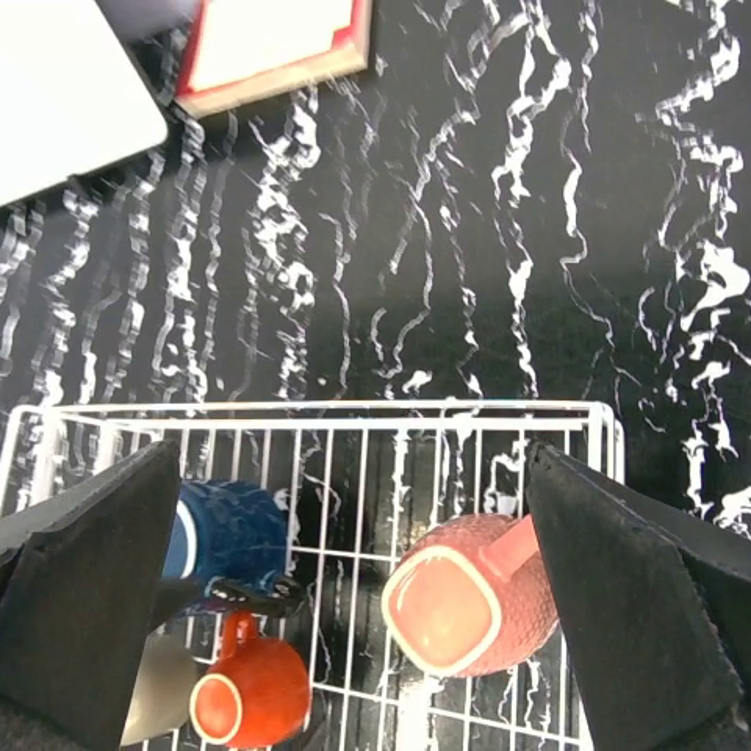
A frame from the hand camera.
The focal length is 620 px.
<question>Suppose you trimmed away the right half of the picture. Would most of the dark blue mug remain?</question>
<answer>yes</answer>
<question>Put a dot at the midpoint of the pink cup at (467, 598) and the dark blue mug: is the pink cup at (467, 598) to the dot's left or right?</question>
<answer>right</answer>
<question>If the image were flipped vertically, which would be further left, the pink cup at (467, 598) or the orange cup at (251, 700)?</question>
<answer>the orange cup</answer>
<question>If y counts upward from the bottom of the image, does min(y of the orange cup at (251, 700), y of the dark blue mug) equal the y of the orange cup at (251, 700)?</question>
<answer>yes</answer>
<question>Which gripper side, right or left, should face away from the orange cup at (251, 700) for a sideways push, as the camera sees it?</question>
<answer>right</answer>
